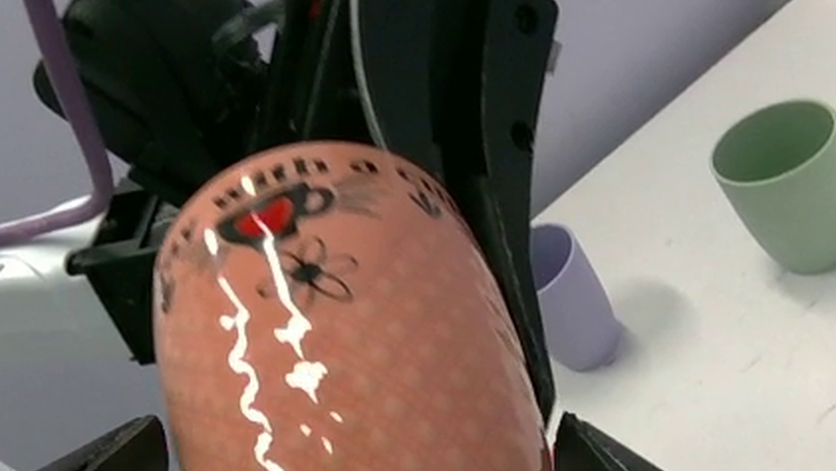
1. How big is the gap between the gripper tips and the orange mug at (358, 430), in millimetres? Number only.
40
